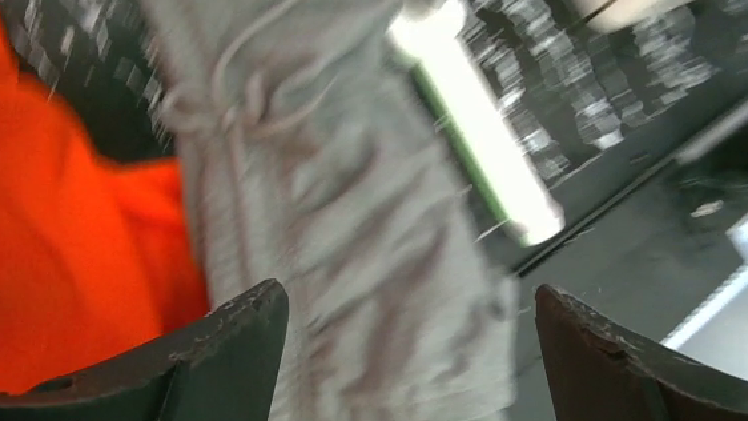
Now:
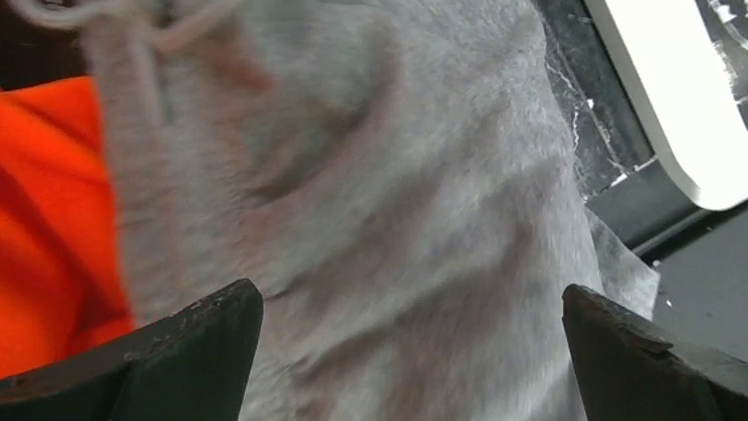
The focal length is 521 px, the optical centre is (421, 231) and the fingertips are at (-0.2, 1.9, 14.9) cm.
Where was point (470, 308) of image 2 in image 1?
[415, 273]
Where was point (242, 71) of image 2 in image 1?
[302, 147]
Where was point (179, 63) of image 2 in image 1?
[258, 145]
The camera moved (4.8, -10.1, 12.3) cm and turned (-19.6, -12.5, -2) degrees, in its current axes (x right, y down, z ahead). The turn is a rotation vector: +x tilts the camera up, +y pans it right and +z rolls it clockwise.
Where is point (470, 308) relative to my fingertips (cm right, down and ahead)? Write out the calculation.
Match in image 1: (415, 273)
Lens distortion: small
Corrected for the turn = (415, 273) rotated by (19.6, 12.5, 2) degrees = (535, 92)
Shift in y = 92 - 308 = -216 px
Pixels from centre = 92 - 231 = -139 px
Depth = (focal length × move down - pixels from centre × move ahead) / shift = (521 × (-10.1) - (-139) × 12.3) / (-216) = (-5262.1 - (-1709.7)) / (-216) = -3552.4 / (-216) = 16.4 cm
Right of the camera = (x - centre x) × depth / focal length = (470 - 421) × 16.4 / 521 = 1.5 cm
Down from the camera = (y - centre y) × depth / focal length = (308 - 231) × 16.4 / 521 = 2.4 cm
Offset = (right, down, depth) - fingertips = (1.5, 2.4, 16.4) - (-0.2, 1.9, 14.9) = (1.7, 0.5, 1.5) cm
Would closing now pinch that exact spot? maybe
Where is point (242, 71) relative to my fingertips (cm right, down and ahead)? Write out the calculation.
Match in image 1: (302, 147)
Lens distortion: small
Corrected for the turn = (302, 147) rotated by (19.6, 12.5, 2) degrees = (418, -53)
Shift in x = 418 - 242 = 176 px
Pixels from centre = 418 - 421 = -3 px
Depth = (focal length × move right - pixels from centre × move ahead) / shift = (521 × 4.8 - (-3) × 12.3) / 176 = (2500.8 - (-36.9)) / 176 = 2537.7 / 176 = 14.4 cm
Right of the camera = (x - centre x) × depth / focal length = (242 - 421) × 14.4 / 521 = -4.9 cm
Down from the camera = (y - centre y) × depth / focal length = (71 - 231) × 14.4 / 521 = -4.4 cm
Offset = (right, down, depth) - fingertips = (-4.9, -4.4, 14.4) - (-0.2, 1.9, 14.9) = (-4.7, -6.3, -0.5) cm
Would closing now pinch that exact spot? no
